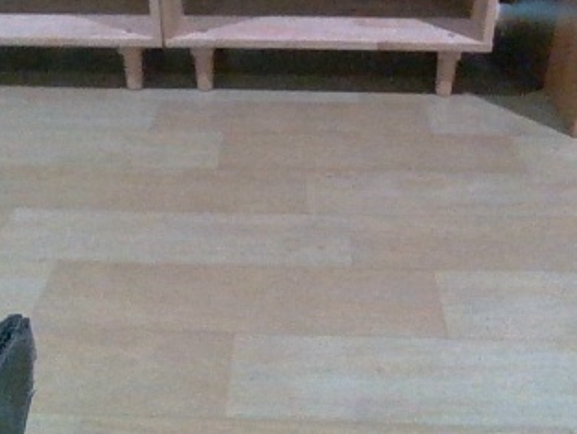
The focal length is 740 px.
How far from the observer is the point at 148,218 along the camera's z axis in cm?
102.3

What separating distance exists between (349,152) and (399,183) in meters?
0.118

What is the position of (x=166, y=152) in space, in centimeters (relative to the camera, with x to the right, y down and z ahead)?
(-19.6, -10.5, 117.5)

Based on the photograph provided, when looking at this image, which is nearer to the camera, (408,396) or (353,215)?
(408,396)

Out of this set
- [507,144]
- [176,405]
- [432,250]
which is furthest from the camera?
[507,144]

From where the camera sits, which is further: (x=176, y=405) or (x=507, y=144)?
(x=507, y=144)

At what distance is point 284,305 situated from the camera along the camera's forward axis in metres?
0.892

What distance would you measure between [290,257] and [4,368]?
873 millimetres

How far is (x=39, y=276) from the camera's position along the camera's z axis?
92.0 centimetres

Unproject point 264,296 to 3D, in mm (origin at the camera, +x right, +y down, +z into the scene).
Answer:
(-30, 96, 903)

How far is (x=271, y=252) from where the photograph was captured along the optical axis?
971 millimetres

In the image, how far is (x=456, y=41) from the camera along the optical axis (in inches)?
52.89

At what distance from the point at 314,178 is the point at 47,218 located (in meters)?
0.395

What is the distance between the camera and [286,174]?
1.124m

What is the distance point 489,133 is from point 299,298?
0.526m

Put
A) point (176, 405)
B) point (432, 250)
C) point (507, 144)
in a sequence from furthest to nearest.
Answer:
point (507, 144), point (432, 250), point (176, 405)

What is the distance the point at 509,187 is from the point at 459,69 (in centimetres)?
41.5

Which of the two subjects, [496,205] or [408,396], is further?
[496,205]

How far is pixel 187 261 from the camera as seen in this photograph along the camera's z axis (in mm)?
952

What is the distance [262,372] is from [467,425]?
220mm

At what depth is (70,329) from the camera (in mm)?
851

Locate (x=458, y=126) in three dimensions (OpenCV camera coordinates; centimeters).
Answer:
(29.0, -15.6, 126.3)

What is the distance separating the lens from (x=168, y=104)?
1315 millimetres
